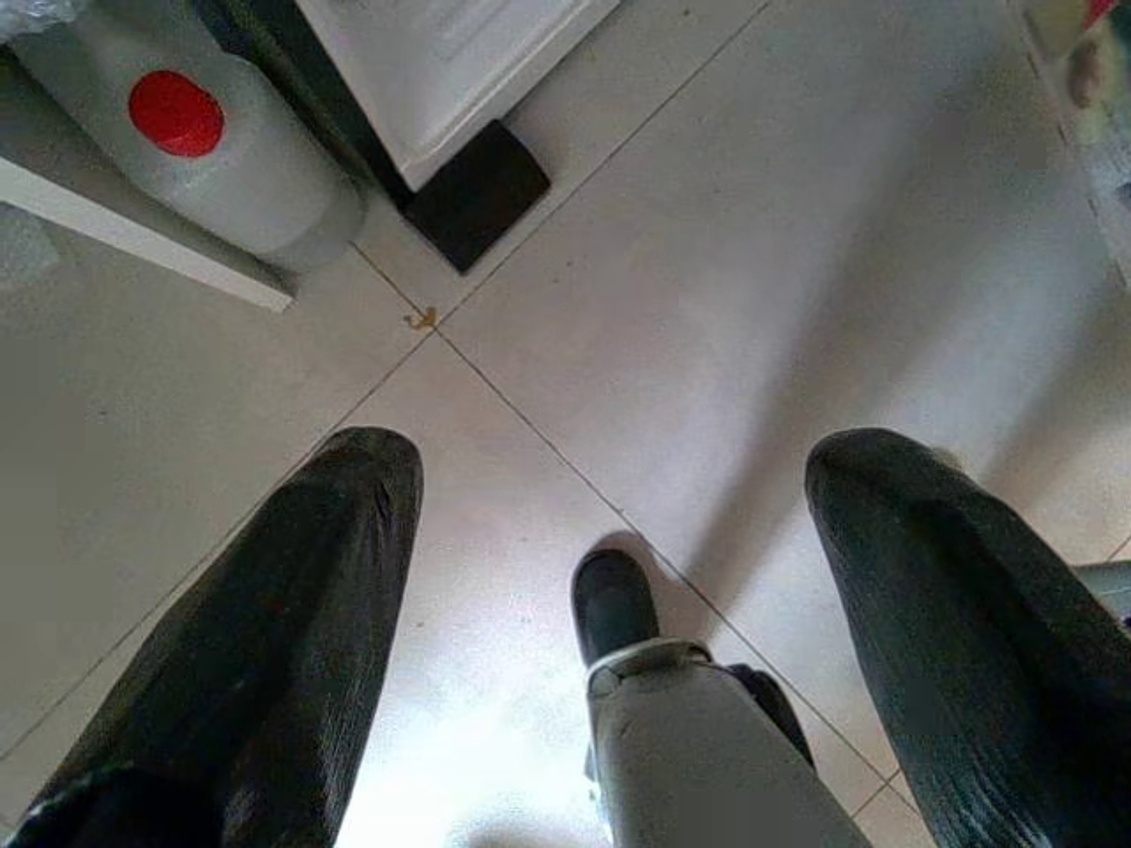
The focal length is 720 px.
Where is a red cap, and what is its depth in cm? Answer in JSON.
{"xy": [179, 115], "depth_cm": 37.5}
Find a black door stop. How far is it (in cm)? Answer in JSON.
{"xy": [474, 193], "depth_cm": 58.0}
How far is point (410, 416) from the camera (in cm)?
62.2
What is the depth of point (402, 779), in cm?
62.0
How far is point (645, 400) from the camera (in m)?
0.625
